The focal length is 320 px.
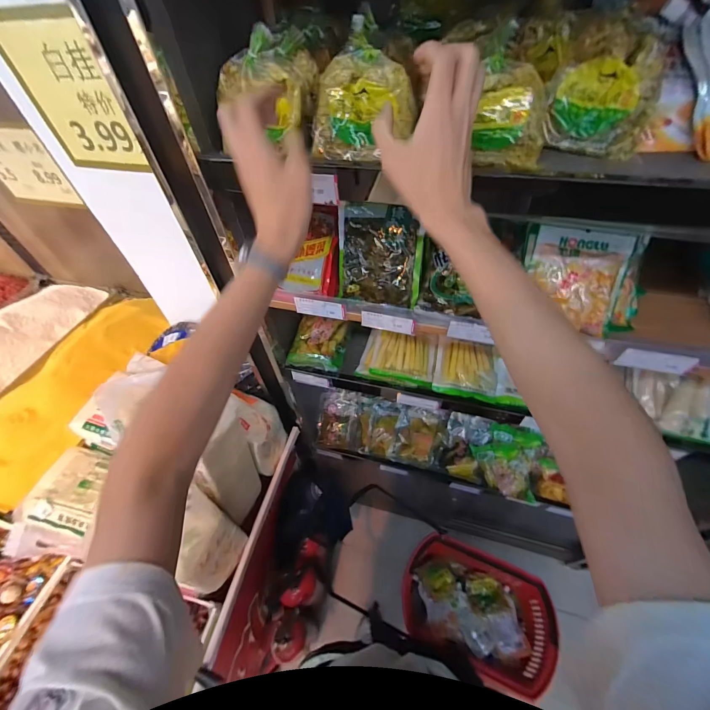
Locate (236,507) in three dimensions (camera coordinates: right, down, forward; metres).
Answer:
(-0.292, 0.377, 0.804)

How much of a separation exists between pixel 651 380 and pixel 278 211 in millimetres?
769

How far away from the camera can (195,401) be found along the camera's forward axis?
0.984ft

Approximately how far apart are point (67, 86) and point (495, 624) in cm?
178.3

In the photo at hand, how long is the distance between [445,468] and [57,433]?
3.985ft

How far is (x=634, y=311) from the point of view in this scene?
1.737ft

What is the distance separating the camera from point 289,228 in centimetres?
33.6

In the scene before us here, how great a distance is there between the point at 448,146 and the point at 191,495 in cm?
68.7

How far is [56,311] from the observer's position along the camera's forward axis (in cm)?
125.9

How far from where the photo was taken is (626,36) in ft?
1.149

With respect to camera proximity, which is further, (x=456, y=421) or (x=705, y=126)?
(x=456, y=421)

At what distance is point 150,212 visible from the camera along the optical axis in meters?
0.850

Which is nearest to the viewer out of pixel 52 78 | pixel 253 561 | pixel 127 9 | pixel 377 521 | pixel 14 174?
pixel 127 9

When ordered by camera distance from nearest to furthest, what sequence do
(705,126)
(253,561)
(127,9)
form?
(127,9) < (705,126) < (253,561)

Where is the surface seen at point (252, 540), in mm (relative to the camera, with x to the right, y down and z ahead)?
(-259, 472, 824)

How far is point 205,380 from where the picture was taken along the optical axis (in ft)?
1.003

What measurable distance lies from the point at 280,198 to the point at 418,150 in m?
0.142

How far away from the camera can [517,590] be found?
1124mm

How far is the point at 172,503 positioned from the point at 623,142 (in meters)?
0.615

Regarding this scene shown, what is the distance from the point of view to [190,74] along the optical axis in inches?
15.38

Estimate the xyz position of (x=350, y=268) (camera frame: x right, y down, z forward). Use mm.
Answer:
(-8, -155, 583)

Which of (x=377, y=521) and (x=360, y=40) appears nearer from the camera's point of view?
(x=360, y=40)

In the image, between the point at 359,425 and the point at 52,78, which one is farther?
the point at 359,425
